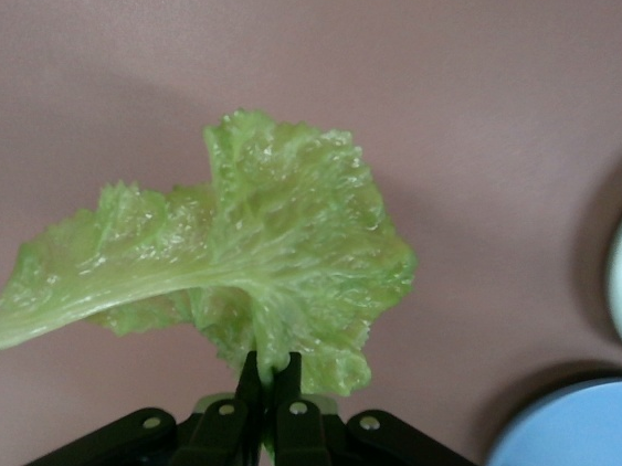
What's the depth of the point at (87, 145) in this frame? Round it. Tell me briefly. Looks like 29 cm.
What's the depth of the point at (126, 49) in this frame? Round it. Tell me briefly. Looks like 27 cm.
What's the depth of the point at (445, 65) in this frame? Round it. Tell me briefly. Looks like 29 cm.
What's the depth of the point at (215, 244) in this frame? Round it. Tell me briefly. Looks like 13 cm.
